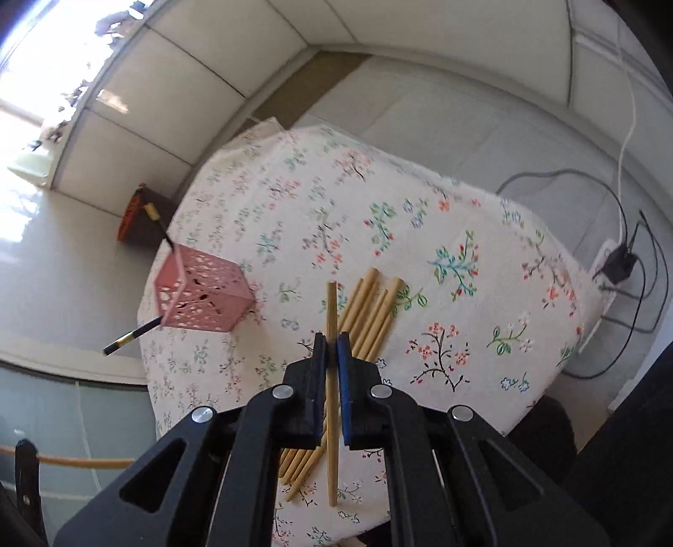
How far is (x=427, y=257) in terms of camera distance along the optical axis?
210 mm

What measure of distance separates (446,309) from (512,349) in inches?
2.55

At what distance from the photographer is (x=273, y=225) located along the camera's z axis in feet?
1.055

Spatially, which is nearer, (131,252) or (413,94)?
(413,94)

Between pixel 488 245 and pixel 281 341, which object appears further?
pixel 281 341

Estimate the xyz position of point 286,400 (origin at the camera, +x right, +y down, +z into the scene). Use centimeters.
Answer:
(-1.4, 3.8, 7.4)

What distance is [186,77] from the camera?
698mm

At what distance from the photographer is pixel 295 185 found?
1.047ft

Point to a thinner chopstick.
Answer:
(331, 312)

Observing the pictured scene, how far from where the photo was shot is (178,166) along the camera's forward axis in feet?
3.217

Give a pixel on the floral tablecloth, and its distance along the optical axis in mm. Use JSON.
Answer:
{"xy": [442, 236], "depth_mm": 206}

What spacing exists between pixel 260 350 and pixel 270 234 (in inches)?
5.67

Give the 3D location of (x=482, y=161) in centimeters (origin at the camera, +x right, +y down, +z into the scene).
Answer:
(31.9, -24.8, 44.6)

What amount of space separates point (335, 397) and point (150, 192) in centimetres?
109.7

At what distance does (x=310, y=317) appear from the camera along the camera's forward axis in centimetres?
25.7

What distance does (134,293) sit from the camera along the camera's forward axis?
0.763m

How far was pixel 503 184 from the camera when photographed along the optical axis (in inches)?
16.31

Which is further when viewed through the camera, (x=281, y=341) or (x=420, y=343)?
(x=281, y=341)

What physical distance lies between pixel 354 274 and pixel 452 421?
187 mm
